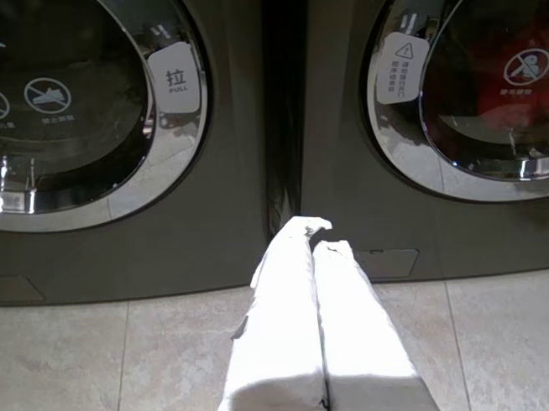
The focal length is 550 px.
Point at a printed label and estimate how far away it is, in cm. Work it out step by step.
Location: (404, 54)
Endpoints: (377, 65), (420, 74)
Span in pixels = √((420 - 377)² + (74 - 65)²) = 44 px
Real span ≈ 5.5 cm
Depth = focal length × real span / span in pixels = 550 × 5.5 / 44 = 68.8 cm
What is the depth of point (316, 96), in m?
0.715
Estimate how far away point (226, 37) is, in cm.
62.7
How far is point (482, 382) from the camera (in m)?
1.074
